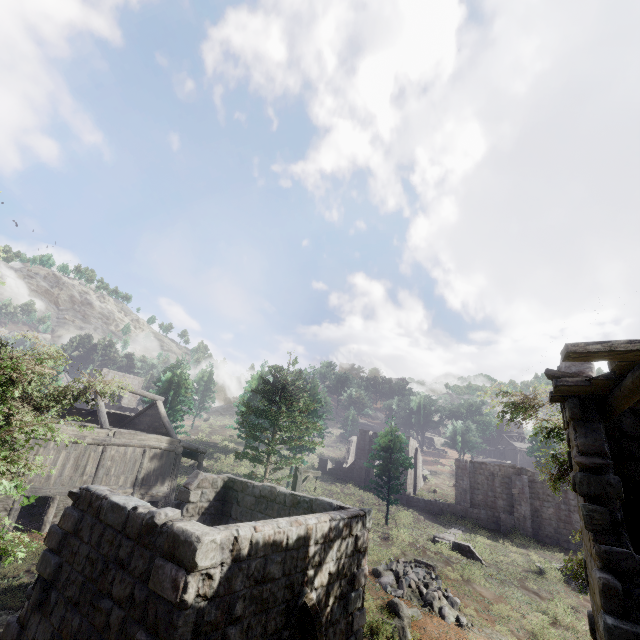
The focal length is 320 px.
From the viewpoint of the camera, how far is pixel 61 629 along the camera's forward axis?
5.43m

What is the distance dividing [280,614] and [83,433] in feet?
55.8

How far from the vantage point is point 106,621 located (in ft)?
16.3

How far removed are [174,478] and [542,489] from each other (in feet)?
104

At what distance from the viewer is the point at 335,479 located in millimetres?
35781

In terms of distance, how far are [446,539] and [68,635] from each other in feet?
81.6

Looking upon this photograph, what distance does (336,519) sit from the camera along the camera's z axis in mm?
7609

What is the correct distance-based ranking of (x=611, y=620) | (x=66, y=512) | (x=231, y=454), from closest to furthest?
(x=611, y=620) < (x=66, y=512) < (x=231, y=454)

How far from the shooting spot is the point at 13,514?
48.6 feet

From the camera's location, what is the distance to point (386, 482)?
1000 inches

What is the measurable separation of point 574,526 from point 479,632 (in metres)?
20.9

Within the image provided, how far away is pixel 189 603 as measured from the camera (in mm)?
4434

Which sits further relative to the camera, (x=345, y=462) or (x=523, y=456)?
(x=523, y=456)

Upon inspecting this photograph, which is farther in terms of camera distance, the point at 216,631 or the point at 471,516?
the point at 471,516

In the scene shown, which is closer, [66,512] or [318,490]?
[66,512]

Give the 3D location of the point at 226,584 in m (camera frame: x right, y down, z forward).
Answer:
(-1.45, 4.09, 4.95)

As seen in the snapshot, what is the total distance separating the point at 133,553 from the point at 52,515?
52.8 feet

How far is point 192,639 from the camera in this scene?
14.5ft

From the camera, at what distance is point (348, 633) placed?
24.9 ft

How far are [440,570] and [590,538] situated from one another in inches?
722

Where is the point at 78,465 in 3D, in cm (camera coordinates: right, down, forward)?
(-1298, 782, 1720)

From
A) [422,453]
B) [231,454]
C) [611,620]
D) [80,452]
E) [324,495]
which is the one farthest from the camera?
[422,453]

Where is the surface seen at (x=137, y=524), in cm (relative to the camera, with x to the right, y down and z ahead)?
(-309, 346, 541)
